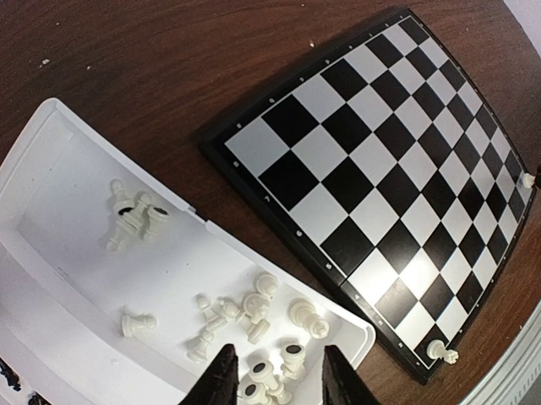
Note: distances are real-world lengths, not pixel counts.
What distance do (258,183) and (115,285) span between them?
0.13 meters

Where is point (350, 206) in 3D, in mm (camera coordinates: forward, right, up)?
(202, 52, 4)

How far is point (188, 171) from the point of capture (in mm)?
198

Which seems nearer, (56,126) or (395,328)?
(56,126)

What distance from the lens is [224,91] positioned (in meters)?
0.21

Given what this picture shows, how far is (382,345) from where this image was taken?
8.46 inches

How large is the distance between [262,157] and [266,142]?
0.01 m

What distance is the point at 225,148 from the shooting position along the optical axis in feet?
0.62

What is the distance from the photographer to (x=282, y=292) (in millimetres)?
199

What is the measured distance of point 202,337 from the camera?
0.18 meters

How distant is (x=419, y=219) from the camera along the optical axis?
0.701 ft

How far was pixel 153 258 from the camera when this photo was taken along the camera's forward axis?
184mm

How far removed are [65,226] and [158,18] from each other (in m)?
0.20

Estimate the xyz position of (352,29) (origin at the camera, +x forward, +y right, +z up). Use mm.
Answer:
(240, 74, 182)

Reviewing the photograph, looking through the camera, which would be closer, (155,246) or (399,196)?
(155,246)

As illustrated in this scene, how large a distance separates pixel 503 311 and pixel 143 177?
0.38 metres

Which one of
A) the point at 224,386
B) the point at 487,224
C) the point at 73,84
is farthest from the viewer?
the point at 487,224
